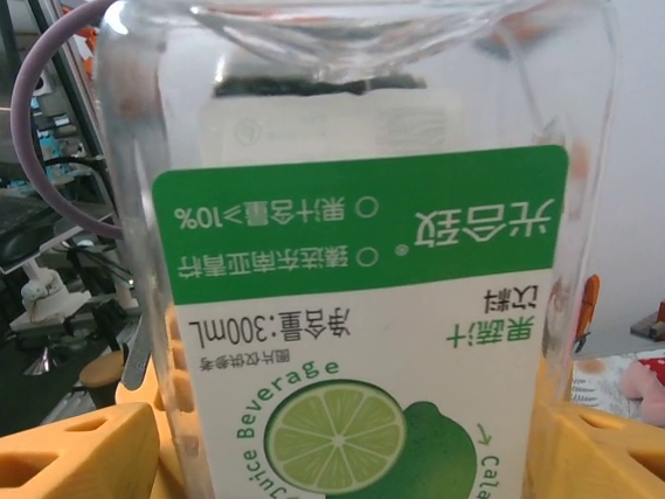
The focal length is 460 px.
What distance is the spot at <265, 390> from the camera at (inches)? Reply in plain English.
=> Depth: 2.6 inches.
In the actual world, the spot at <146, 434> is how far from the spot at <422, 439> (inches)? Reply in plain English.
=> ~2.0 inches
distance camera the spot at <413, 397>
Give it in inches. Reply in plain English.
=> Depth: 2.7 inches.
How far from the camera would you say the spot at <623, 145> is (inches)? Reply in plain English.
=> Its depth is about 26.8 inches.
